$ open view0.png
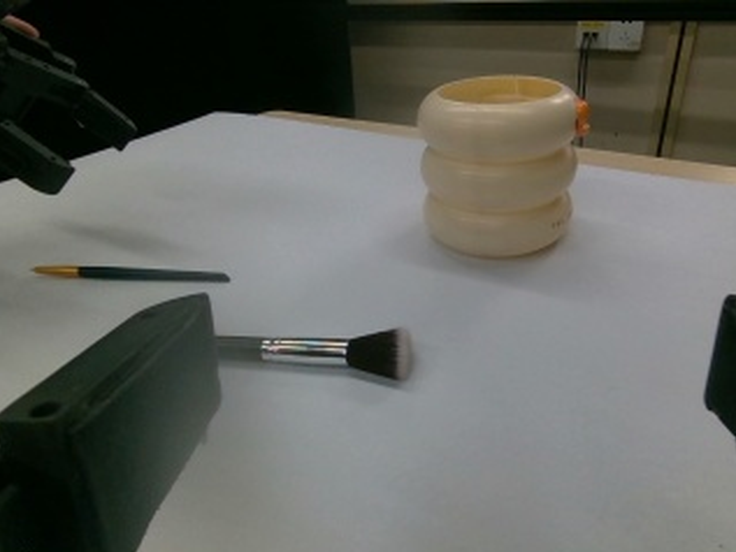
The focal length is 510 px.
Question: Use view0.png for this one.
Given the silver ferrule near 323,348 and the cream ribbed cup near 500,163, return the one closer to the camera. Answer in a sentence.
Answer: Comparing how far the silver ferrule near 323,348 and the cream ribbed cup near 500,163 are from the camera, the nearer is the silver ferrule.

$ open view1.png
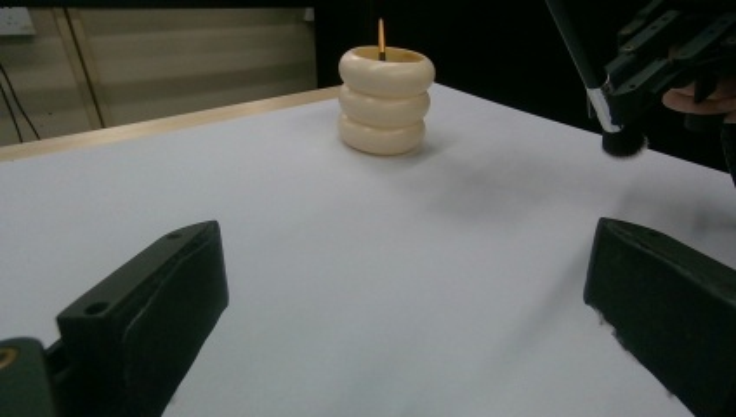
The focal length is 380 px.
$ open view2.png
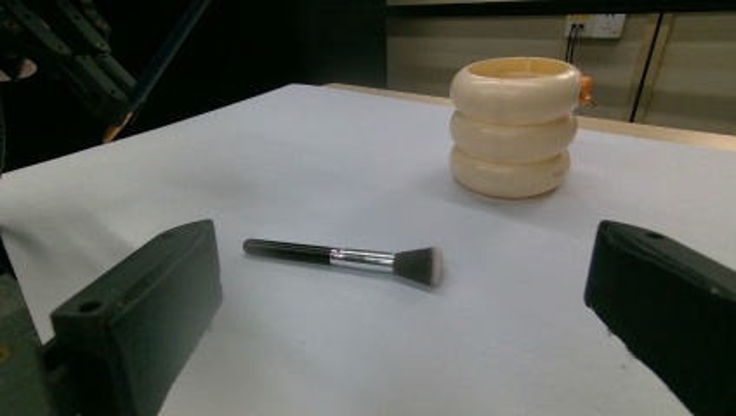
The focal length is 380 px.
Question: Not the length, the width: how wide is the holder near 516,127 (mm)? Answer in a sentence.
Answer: To fit around the holder near 516,127, the fingers should spread 98 millimeters.

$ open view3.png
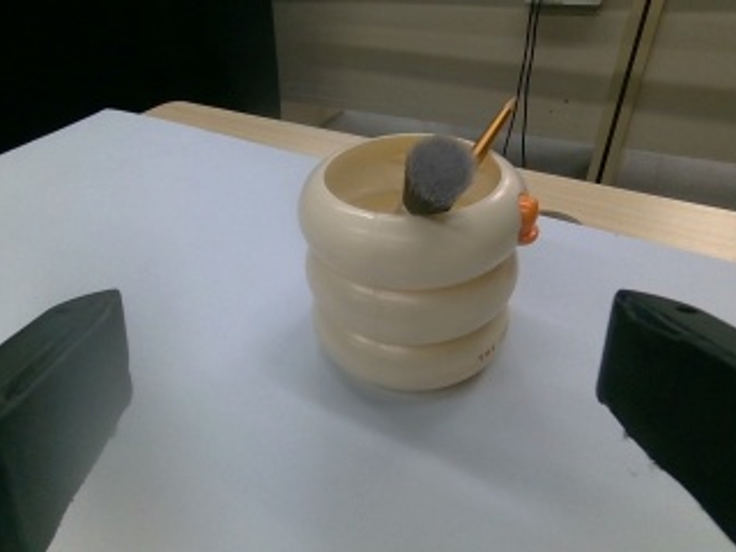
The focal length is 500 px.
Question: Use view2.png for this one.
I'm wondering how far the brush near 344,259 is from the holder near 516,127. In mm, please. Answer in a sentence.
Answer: The distance from the holder near 516,127 to the brush near 344,259 is 162 millimeters.

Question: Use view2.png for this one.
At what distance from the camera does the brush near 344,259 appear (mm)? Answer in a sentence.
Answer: Seen from the camera, the brush near 344,259 lies at a depth of 259 millimeters.

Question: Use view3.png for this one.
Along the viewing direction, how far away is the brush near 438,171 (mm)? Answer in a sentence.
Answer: The brush near 438,171 appears at a camera distance of 172 millimeters.

